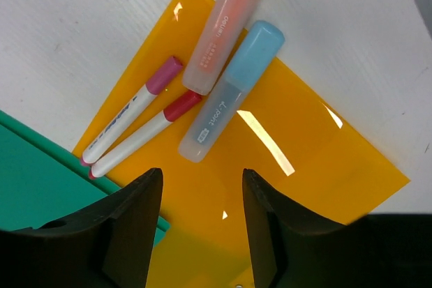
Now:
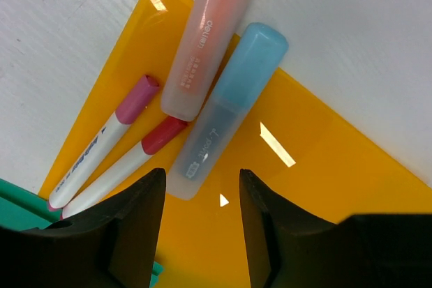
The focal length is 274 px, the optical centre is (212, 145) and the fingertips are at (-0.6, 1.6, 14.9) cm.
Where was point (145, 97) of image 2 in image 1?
[170, 74]
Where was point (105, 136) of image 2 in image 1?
[135, 103]
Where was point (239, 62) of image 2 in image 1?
[246, 49]
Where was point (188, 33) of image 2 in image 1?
[209, 24]
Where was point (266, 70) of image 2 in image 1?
[267, 57]
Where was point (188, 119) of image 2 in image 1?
[203, 93]
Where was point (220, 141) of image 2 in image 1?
[227, 112]
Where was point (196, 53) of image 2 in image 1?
[214, 40]
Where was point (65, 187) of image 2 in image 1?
[97, 145]
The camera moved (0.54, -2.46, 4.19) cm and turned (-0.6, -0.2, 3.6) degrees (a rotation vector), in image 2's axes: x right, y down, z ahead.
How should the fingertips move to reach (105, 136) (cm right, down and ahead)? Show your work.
Match in image 1: (135, 103)
Lens distortion: small
With the camera's turn undone = (135, 103) rotated by (0.6, 0.2, -3.6) degrees = (133, 105)
Parallax in y = 105 - 136 = -31 px
Pixels from centre = 105 - 145 = -40 px
Depth = (focal length * move down - pixels from centre * move ahead) / parallax = (274 * (-2.46) - (-40) * 4.19) / (-31) = (-674.04 - (-167.6)) / (-31) = -506.44 / (-31) = 16.3 cm
Right of the camera = (x - centre x) * depth / focal length = (105 - 212) * 16.3 / 274 = -6.4 cm
Down from the camera = (y - centre y) * depth / focal length = (136 - 145) * 16.3 / 274 = -0.5 cm
From the fingertips = (right, down, depth) - fingertips = (-6.4, -0.5, 16.3) - (-0.6, 1.6, 14.9) = (-5.8, -2.1, 1.4) cm
If I closed now, would that point be between the fingertips? no
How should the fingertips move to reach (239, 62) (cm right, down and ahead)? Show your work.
Match in image 1: (246, 49)
Lens distortion: small
With the camera's turn undone = (246, 49) rotated by (0.6, 0.2, -3.6) degrees = (241, 44)
Parallax in y = 44 - 62 = -18 px
Pixels from centre = 44 - 145 = -101 px
Depth = (focal length * move down - pixels from centre * move ahead) / parallax = (274 * (-2.46) - (-101) * 4.19) / (-18) = (-674.04 - (-423.19)) / (-18) = -250.85 / (-18) = 13.9 cm
Right of the camera = (x - centre x) * depth / focal length = (239 - 212) * 13.9 / 274 = 1.4 cm
Down from the camera = (y - centre y) * depth / focal length = (62 - 145) * 13.9 / 274 = -4.2 cm
From the fingertips = (right, down, depth) - fingertips = (1.4, -4.2, 13.9) - (-0.6, 1.6, 14.9) = (2.0, -5.8, -1.0) cm
If I closed now, would that point be between the fingertips? no
